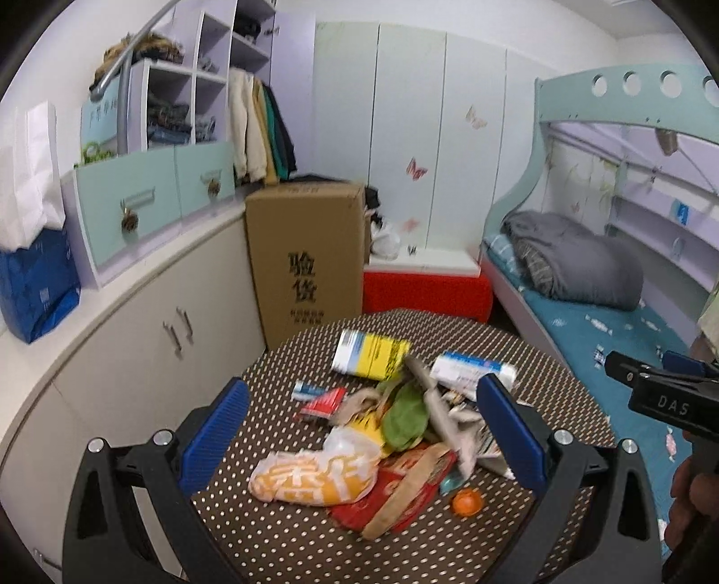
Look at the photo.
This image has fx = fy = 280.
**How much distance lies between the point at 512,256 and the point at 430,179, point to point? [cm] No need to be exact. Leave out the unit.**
67

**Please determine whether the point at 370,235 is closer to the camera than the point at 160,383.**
no

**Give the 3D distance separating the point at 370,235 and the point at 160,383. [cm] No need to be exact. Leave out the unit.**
121

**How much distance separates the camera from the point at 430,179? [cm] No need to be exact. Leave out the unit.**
152

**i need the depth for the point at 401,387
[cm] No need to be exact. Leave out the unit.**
28

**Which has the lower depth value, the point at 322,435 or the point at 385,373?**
point at 322,435

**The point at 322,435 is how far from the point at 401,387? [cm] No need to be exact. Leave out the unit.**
11

